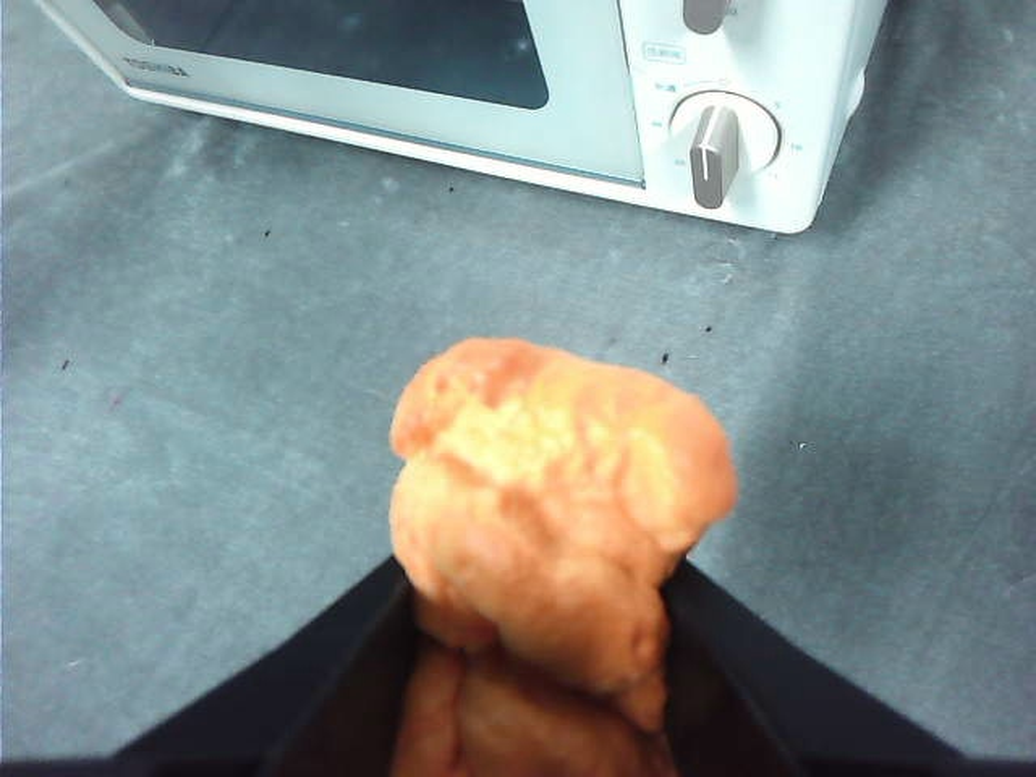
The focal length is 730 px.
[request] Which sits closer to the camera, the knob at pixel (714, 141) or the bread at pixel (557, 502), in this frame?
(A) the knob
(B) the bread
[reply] (B) the bread
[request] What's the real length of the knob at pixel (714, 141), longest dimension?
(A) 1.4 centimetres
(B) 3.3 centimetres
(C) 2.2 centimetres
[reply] (B) 3.3 centimetres
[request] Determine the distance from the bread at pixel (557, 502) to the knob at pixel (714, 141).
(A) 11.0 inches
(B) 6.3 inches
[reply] (B) 6.3 inches
